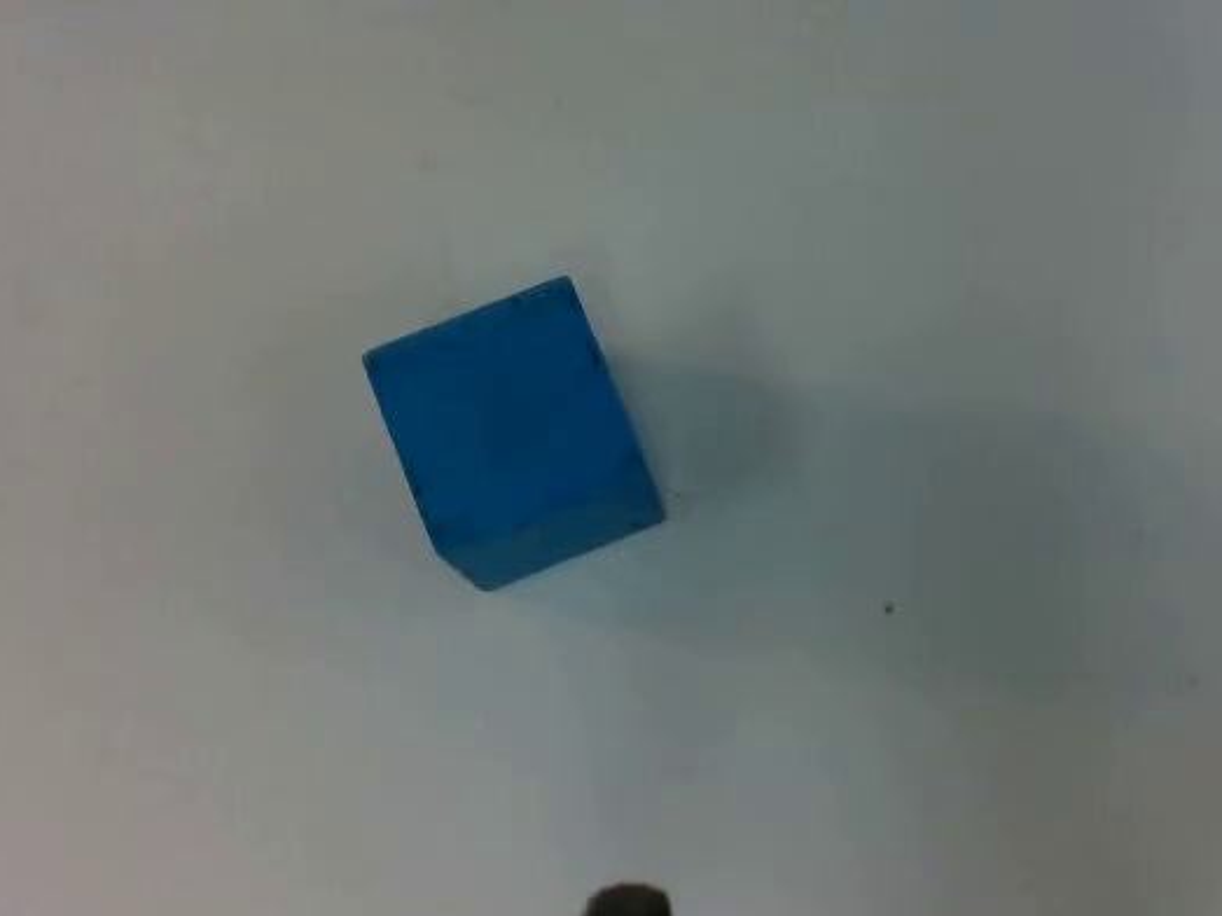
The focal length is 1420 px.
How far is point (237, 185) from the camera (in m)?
0.380
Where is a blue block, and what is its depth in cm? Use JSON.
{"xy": [505, 419], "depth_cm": 30.8}
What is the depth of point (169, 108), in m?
0.385
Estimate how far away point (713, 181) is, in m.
0.374
